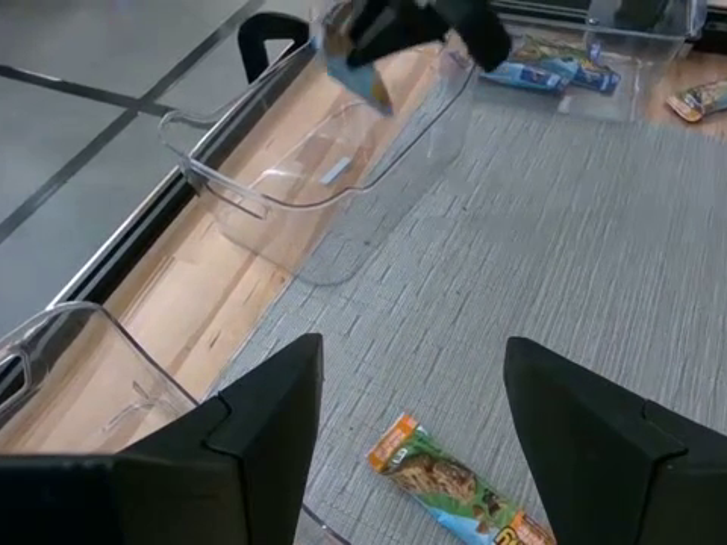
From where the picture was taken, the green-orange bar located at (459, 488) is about 29.1 centimetres away.
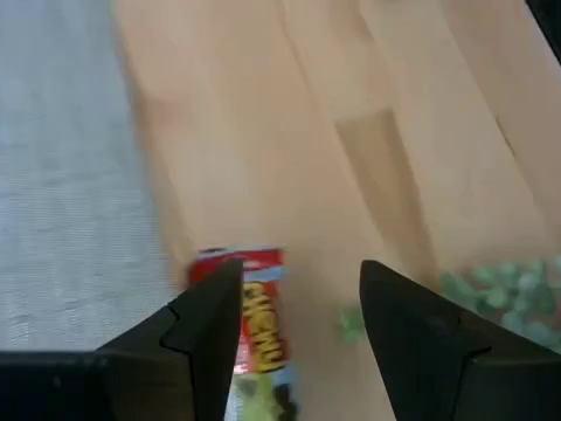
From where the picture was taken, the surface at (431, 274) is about 18.2 centimetres away.
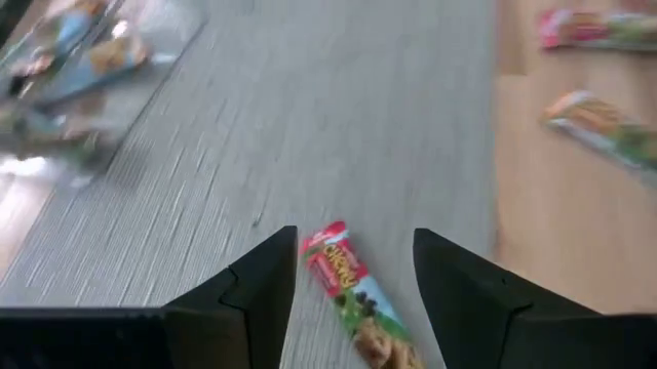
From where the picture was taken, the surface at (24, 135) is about 31.1 centimetres away.
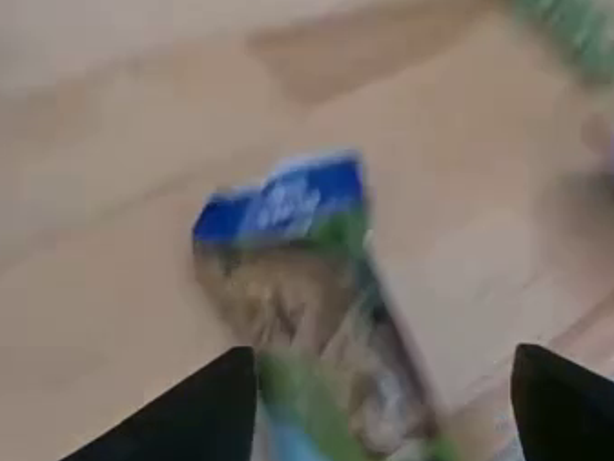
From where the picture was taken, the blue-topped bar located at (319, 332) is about 12.2 centimetres away.
